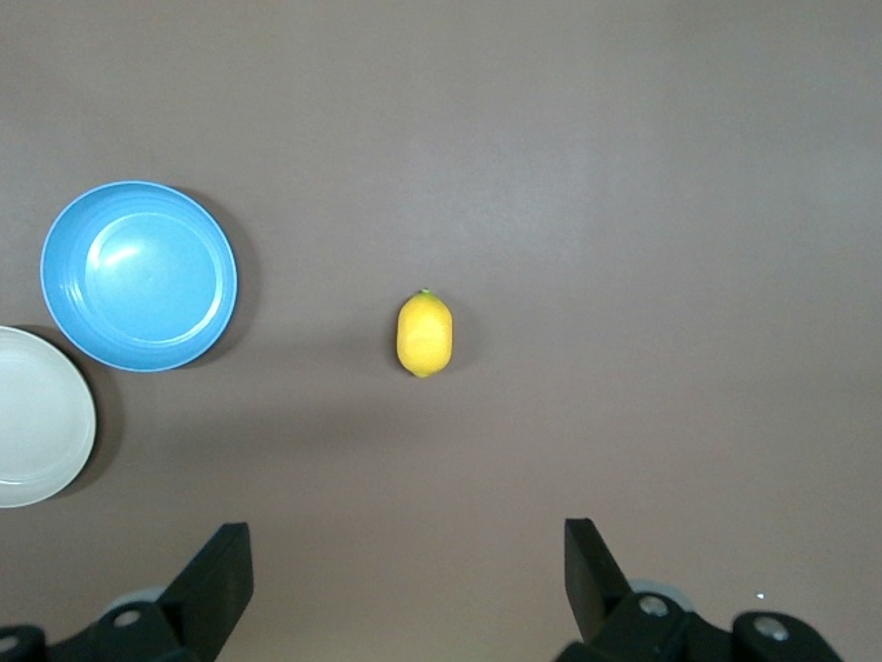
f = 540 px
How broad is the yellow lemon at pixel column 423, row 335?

0.058 m

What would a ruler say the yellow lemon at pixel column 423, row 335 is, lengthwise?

0.093 m

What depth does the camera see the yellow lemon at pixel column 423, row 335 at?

0.540 m

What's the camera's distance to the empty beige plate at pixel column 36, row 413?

0.573 m

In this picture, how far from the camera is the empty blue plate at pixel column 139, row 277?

0.567 m

